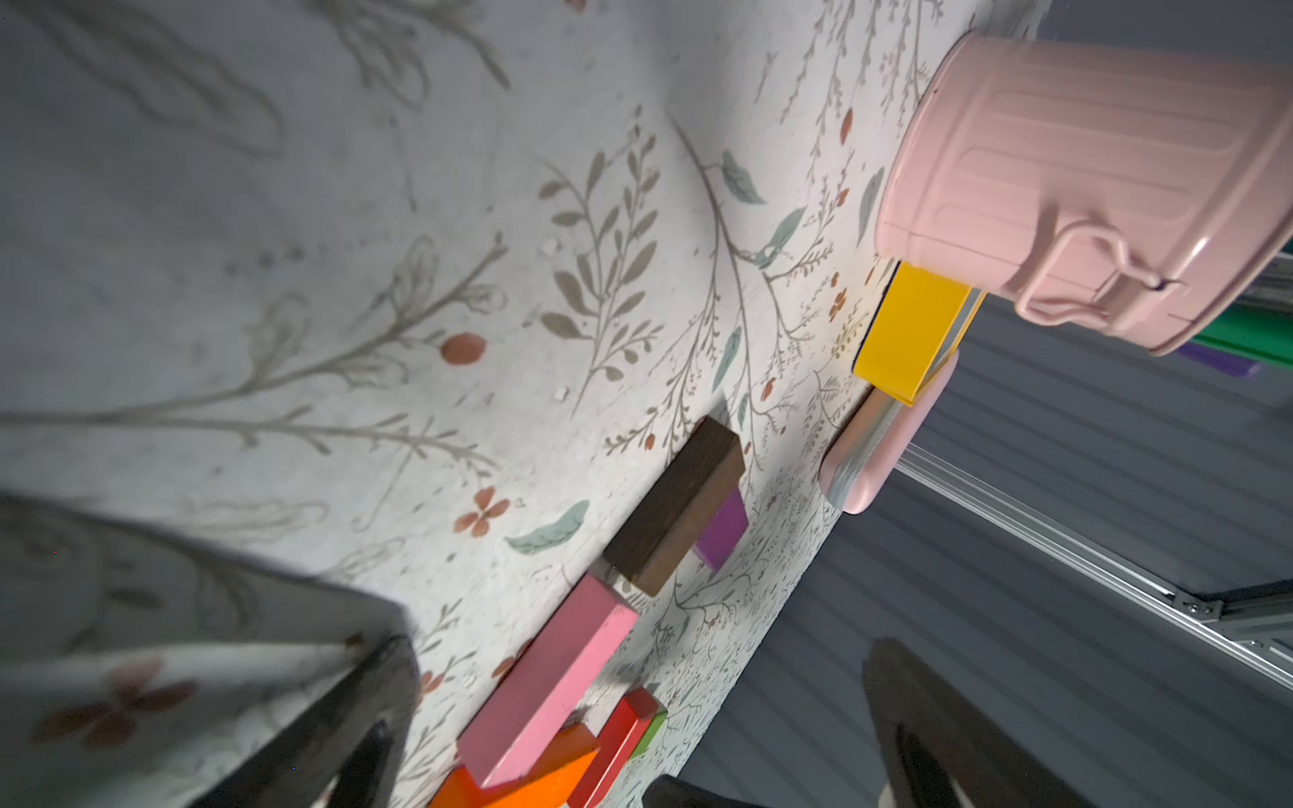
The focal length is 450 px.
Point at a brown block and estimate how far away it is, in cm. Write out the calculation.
Location: (671, 517)
Edges: (627, 577), (734, 433)
Apparent span = √((734 − 627)² + (577 − 433)²) = 179 px
True span ≈ 5.8 cm
Depth = focal length × true span ÷ apparent span = 450 × 5.8 ÷ 179 = 14.6 cm
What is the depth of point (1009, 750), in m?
0.065
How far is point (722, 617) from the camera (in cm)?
37.1
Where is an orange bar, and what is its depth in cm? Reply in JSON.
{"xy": [563, 759], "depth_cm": 18.3}
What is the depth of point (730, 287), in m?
0.137
